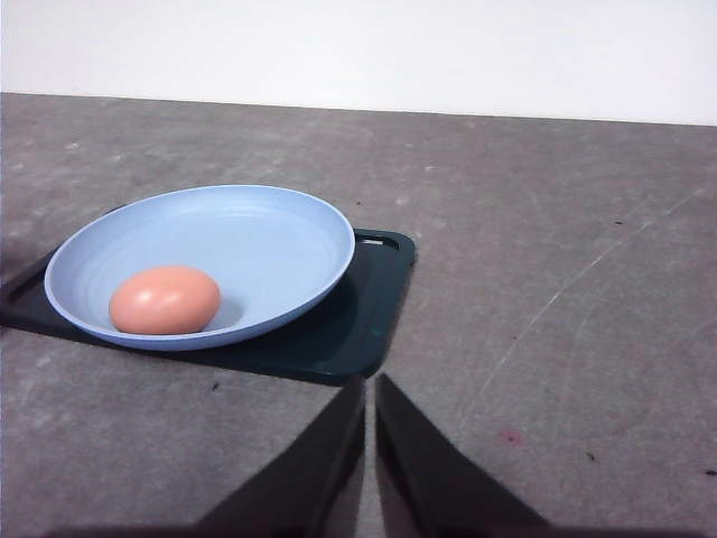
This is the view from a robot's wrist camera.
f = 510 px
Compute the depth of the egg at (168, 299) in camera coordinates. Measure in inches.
11.0 inches
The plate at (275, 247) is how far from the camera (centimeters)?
38.6 centimeters
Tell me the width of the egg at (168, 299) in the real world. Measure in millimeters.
40 millimeters
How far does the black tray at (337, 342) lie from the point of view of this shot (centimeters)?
30.4 centimeters
